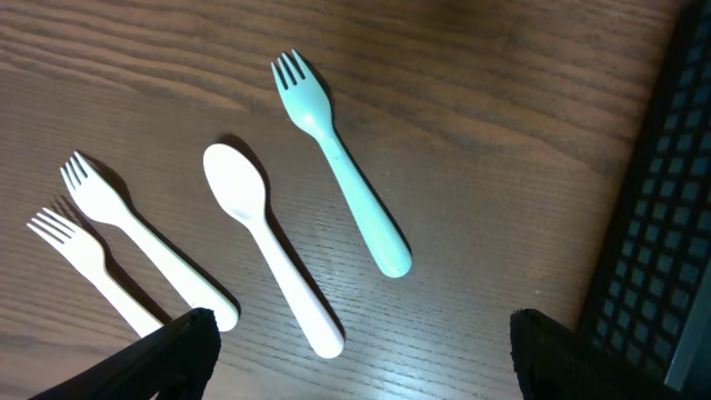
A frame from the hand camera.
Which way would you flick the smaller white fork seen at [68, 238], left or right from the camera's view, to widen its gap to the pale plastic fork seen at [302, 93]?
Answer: left
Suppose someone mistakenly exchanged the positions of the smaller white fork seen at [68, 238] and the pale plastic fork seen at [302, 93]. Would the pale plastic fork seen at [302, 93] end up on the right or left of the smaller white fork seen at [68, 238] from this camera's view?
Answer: left
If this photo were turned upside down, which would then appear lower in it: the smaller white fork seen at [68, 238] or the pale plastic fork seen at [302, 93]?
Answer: the pale plastic fork
